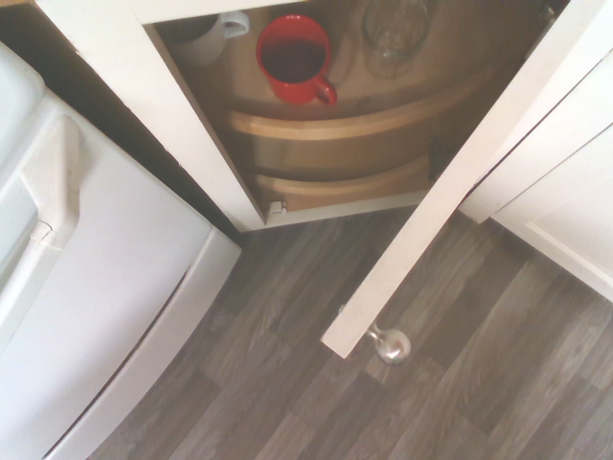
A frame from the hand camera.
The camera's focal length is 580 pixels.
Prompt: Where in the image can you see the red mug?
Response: <293, 57>

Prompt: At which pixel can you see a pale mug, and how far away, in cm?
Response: <206, 33>, 71.0 centimeters

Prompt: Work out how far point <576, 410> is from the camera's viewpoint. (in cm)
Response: 109.1 centimeters

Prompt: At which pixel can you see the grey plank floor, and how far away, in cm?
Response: <287, 384>, 112.0 centimeters

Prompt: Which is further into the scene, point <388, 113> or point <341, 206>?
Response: point <341, 206>

